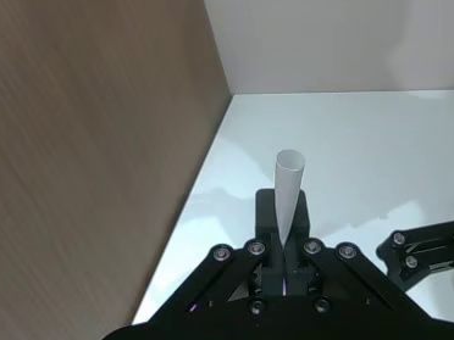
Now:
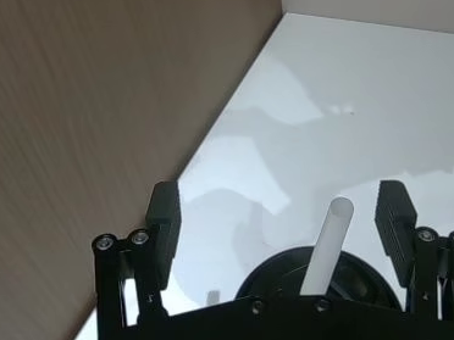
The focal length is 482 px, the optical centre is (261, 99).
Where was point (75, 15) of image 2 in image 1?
[49, 157]
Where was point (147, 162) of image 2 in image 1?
[127, 258]
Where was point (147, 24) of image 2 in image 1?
[109, 145]
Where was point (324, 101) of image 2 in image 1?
[274, 172]
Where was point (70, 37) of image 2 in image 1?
[48, 175]
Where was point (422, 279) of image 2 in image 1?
on the gripper
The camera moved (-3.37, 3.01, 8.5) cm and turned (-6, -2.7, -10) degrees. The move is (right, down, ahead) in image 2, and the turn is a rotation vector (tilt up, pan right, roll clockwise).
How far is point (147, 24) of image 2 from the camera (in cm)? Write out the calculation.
In image 1: (109, 145)
Lens distortion: small
With the camera's turn undone = (109, 145) rotated by (6, 2.7, 10) degrees = (133, 70)
Shift in y = 70 - 24 = 46 px
Pixels from centre = 70 - 99 = -29 px
Depth = (focal length * move down - pixels from centre * move ahead) / shift = (482 * 3.01 - (-29) * 8.5) / 46 = (1450.82 - (-246.5)) / 46 = 1697.32 / 46 = 36.9 cm
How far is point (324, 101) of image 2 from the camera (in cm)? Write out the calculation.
In image 1: (274, 172)
Lens distortion: small
With the camera's turn undone = (274, 172) rotated by (6, 2.7, 10) degrees = (288, 124)
Shift in x = 288 - 324 = -36 px
Pixels from centre = 288 - 261 = 27 px
Depth = (focal length * move right - pixels from centre * move ahead) / shift = (482 * (-3.37) - 27 * 8.5) / (-36) = (-1624.34 - 229.5) / (-36) = -1853.84 / (-36) = 51.5 cm
